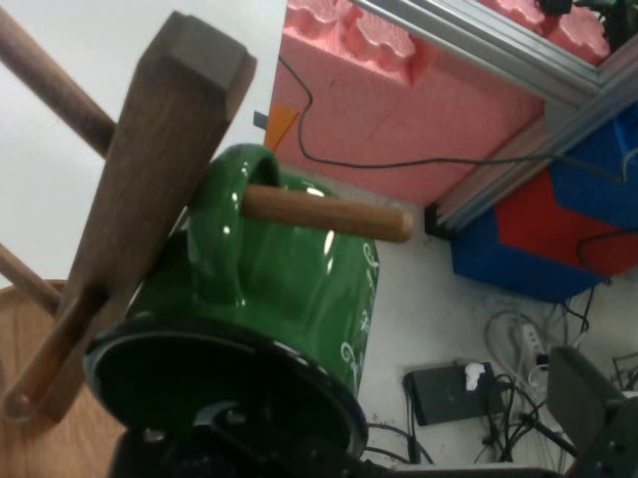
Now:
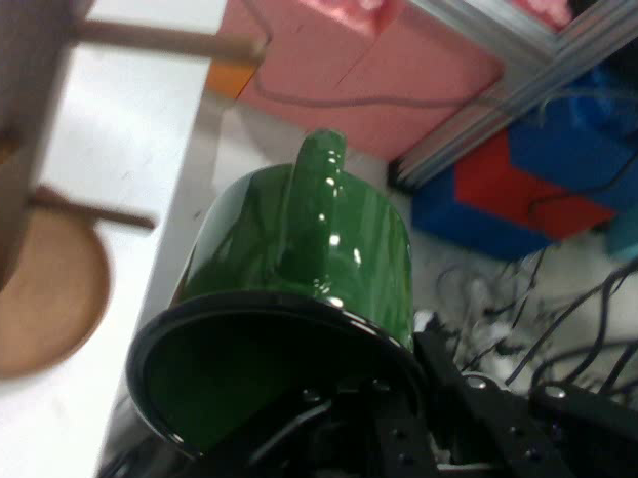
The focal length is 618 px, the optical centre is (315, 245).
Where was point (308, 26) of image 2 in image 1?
[340, 78]
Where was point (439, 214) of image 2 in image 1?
[483, 259]
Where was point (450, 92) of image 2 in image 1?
[488, 134]
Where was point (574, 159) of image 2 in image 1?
[626, 196]
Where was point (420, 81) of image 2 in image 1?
[455, 125]
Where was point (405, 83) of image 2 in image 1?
[441, 128]
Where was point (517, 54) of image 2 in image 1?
[558, 93]
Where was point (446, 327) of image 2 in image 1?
[499, 377]
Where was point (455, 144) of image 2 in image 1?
[496, 186]
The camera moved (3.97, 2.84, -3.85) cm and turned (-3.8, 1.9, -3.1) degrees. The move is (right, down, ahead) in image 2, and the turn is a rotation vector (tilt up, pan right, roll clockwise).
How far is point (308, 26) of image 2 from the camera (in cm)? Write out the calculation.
Same point in image 1: (340, 78)
Lens distortion: small
Corrected for the turn = (340, 78) rotated by (3.8, -1.9, 3.1) degrees = (330, 34)
Parallax in x = 330 - 308 = 22 px
Pixels from centre = 330 - 315 = 15 px
Depth = (focal length · move right - pixels from centre · move ahead) / parallax = (618 · 3.97 - 15 · (-3.85)) / 22 = (2453.46 - (-57.75)) / 22 = 2511.21 / 22 = 114.1 cm
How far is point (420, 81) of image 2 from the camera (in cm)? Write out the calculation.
Same point in image 1: (455, 125)
Lens distortion: small
Corrected for the turn = (455, 125) rotated by (3.8, -1.9, 3.1) degrees = (443, 90)
Parallax in x = 443 - 420 = 23 px
Pixels from centre = 443 - 315 = 128 px
Depth = (focal length · move right - pixels from centre · move ahead) / parallax = (618 · 3.97 - 128 · (-3.85)) / 23 = (2453.46 - (-492.8)) / 23 = 2946.26 / 23 = 128.1 cm
